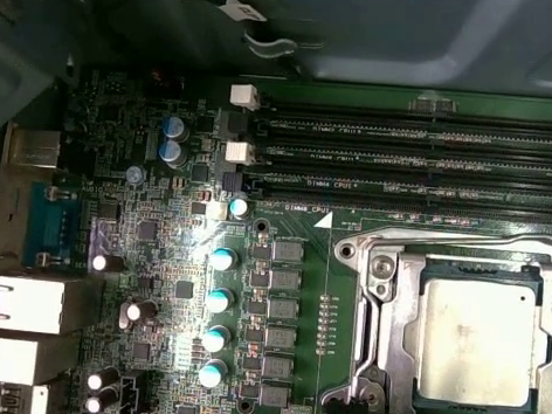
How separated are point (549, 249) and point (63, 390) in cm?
18.3

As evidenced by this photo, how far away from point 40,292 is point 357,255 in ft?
0.349

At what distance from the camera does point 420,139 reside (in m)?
0.170

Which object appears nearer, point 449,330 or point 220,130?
point 449,330

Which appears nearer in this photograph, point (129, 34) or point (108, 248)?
point (129, 34)

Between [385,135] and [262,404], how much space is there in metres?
0.107

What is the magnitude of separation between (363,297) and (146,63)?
11.3 centimetres

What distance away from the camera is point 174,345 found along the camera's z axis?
17.0cm

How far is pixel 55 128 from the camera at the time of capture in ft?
0.581

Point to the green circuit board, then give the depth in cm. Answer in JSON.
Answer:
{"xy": [153, 299], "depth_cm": 17.3}

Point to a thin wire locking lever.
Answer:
(469, 239)

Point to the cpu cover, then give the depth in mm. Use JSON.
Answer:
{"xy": [387, 340], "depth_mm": 158}

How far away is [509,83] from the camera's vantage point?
0.164 meters

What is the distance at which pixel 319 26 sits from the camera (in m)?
0.149

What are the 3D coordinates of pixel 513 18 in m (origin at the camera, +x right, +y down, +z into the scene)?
(0.065, -0.051, 0.127)

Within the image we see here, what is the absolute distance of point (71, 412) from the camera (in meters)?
0.170

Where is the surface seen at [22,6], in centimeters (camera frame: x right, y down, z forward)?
(-6.2, -4.9, 11.8)

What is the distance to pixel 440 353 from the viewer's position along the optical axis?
15.5cm

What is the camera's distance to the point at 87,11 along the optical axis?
139mm
